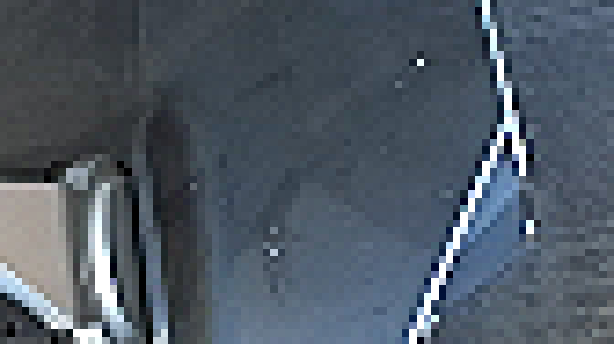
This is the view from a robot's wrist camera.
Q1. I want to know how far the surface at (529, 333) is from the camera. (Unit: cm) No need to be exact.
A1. ~67 centimeters.

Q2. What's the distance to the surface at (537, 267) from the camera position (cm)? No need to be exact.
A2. ~67 centimeters.

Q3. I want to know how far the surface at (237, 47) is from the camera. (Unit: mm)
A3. ~442 millimeters.

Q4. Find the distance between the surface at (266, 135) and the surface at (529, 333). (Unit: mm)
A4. ~397 millimeters.

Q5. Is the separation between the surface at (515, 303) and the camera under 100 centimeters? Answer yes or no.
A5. Yes.

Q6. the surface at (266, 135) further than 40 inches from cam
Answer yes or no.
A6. No.

